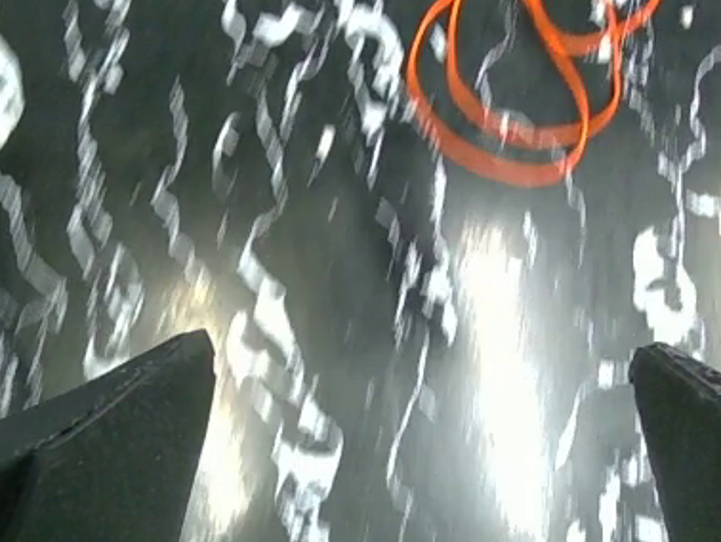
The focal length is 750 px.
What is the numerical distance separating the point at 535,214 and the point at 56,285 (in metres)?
0.189

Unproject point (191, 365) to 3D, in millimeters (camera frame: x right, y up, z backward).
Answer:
(-30, -17, -136)

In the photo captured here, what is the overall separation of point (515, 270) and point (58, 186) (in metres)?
0.181

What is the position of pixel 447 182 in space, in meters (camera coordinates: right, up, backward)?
(0.035, 0.035, -0.294)

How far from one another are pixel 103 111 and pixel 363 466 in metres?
0.171

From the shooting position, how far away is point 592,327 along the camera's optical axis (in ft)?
0.976

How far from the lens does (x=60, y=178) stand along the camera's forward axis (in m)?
0.296

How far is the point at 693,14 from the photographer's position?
28.9cm

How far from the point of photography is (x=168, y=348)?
0.445ft

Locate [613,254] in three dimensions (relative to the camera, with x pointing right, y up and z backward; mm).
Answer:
(103, 7, -296)

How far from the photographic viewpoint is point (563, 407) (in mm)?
300

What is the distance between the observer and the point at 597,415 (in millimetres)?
300

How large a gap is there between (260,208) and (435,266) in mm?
72

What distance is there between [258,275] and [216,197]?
3.4 centimetres

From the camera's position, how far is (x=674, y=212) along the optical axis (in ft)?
0.966

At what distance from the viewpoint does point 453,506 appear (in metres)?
0.303

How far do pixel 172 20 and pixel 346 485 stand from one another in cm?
19.4

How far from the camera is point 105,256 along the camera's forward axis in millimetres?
297
